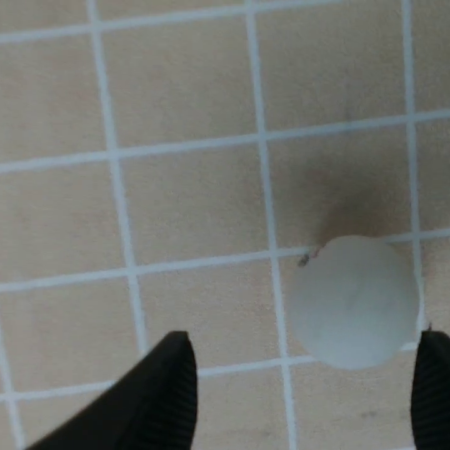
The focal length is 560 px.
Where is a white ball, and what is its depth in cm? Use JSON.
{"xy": [355, 299], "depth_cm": 15.4}
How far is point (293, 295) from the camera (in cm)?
16.5
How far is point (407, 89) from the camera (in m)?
0.179
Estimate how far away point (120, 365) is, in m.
0.194
